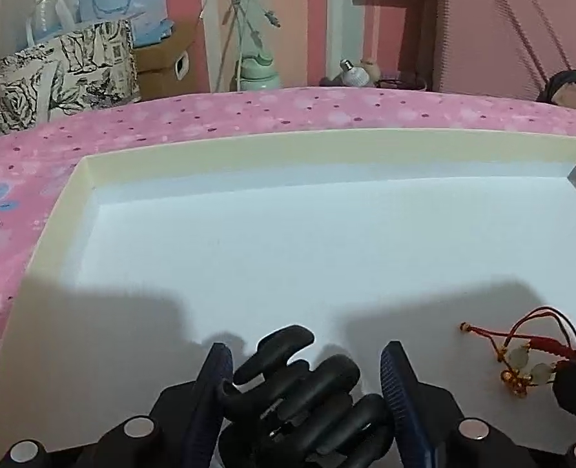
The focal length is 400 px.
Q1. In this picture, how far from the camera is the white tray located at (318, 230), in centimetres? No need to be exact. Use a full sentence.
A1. Relative to the camera, the white tray located at (318, 230) sits at a depth of 19 cm.

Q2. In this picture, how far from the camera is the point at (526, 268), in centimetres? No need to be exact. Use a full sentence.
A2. Relative to the camera, the point at (526, 268) sits at a depth of 17 cm.

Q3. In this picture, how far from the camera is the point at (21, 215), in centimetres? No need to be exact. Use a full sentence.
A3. Relative to the camera, the point at (21, 215) sits at a depth of 21 cm.

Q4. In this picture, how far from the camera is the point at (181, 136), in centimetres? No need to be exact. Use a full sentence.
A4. Relative to the camera, the point at (181, 136) sits at a depth of 27 cm.

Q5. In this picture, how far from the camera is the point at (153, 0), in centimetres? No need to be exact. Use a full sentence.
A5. Relative to the camera, the point at (153, 0) sits at a depth of 74 cm.

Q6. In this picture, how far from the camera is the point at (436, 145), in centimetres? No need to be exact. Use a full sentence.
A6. Relative to the camera, the point at (436, 145) sits at a depth of 21 cm.

